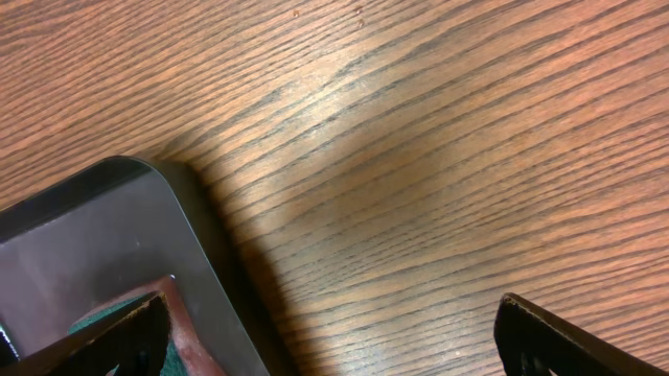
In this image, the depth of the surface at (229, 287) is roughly 17.3 centimetres.
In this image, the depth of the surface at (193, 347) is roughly 21.2 centimetres.
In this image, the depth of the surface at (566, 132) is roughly 17.6 centimetres.
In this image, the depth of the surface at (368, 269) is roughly 19.9 centimetres.
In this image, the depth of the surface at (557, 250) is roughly 18.8 centimetres.
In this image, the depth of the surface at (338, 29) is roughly 17.5 centimetres.
